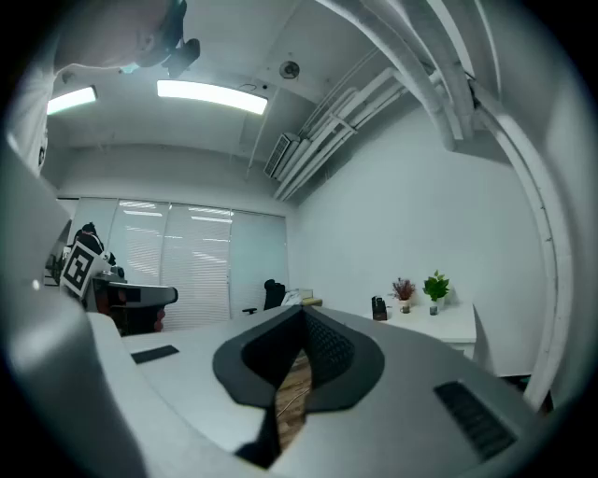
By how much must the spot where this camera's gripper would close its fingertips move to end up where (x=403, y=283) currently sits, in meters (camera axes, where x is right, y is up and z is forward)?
(0.931, -0.363, 1.001)

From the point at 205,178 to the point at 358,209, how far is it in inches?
106.35

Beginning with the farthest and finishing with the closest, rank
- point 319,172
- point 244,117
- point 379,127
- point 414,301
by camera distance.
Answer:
point 319,172 > point 244,117 > point 379,127 > point 414,301

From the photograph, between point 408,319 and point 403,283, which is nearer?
point 408,319

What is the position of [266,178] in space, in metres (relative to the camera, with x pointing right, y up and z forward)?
(-0.785, 1.311, 2.940)

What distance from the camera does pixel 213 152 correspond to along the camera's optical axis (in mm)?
2408

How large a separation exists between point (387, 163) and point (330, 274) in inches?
63.87

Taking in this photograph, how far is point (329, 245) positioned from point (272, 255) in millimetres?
1107

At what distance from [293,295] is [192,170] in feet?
9.57

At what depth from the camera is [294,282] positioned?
2.65m

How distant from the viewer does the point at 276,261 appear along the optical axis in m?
2.60

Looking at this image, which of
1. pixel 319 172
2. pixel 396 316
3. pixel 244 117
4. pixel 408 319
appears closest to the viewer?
pixel 408 319

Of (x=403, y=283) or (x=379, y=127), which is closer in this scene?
(x=403, y=283)

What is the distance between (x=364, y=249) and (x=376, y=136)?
4.743 ft

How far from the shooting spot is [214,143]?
2149 millimetres

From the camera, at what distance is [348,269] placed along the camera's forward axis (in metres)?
1.74

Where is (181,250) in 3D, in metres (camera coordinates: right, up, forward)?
(-1.902, -0.199, 1.834)

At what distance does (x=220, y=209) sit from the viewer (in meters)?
2.30

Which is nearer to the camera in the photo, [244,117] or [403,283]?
[403,283]

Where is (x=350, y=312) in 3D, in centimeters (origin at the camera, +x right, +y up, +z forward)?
(61.1, -93.8, 161.8)

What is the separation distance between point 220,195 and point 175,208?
2.762 ft

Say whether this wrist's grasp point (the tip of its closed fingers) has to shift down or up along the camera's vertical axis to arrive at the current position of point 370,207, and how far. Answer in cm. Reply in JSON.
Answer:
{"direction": "up", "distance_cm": 40.6}

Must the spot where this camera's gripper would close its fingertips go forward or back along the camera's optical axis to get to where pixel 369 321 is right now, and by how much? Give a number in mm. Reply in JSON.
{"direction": "back", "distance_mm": 29}

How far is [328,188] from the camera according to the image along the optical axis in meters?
2.22

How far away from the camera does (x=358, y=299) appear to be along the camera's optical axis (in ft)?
5.09

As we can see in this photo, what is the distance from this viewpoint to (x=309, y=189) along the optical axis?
2732 mm

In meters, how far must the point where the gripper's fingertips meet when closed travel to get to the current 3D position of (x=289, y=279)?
2.63
